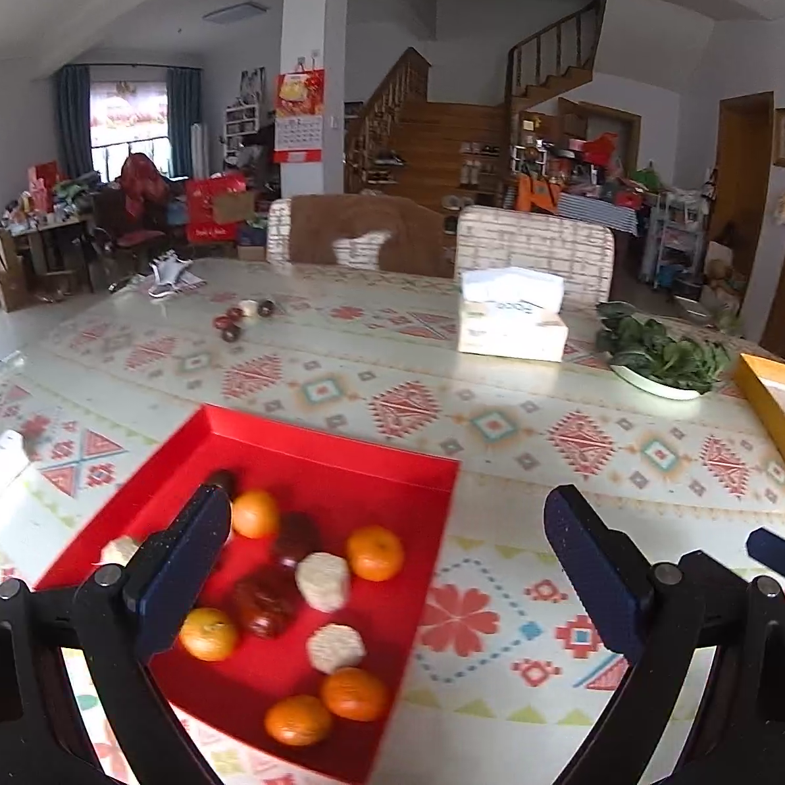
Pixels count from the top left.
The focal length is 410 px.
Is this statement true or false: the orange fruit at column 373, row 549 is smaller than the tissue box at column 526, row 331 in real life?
true
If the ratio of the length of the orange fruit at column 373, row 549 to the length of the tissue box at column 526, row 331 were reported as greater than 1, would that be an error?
yes
